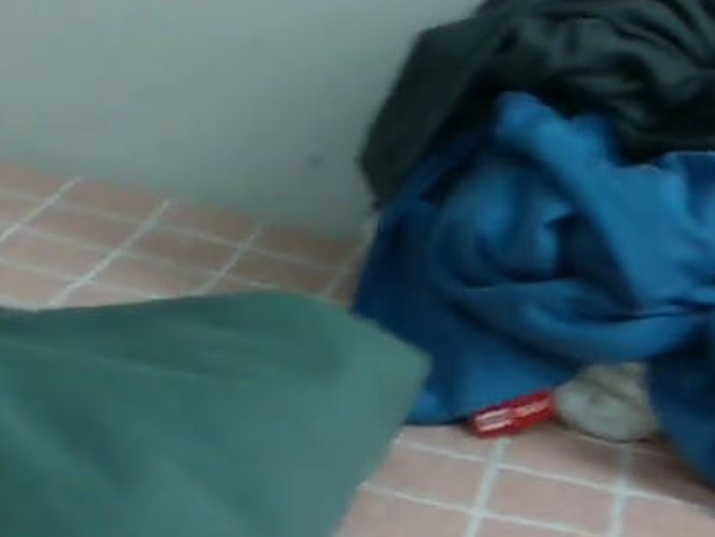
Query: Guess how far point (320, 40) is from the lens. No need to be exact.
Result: Approximately 743 mm.
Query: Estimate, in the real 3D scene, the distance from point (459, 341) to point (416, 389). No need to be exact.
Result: Approximately 47 mm.
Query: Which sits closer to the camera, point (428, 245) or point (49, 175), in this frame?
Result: Point (428, 245).
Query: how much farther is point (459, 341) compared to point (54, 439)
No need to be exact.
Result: Approximately 165 mm.
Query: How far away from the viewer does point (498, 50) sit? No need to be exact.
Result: Approximately 619 mm.
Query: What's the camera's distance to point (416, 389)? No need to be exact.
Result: Approximately 568 mm.
